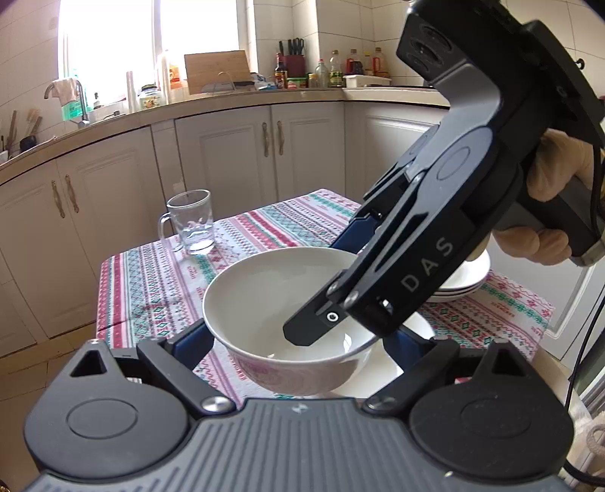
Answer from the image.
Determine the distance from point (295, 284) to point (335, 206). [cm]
Best guess: 44.8 centimeters.
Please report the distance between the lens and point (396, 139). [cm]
Its depth is about 99.4 centimeters.
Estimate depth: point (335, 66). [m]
Estimated at 1.258 meters.
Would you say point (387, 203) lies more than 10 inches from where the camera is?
no
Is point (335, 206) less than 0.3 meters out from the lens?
no
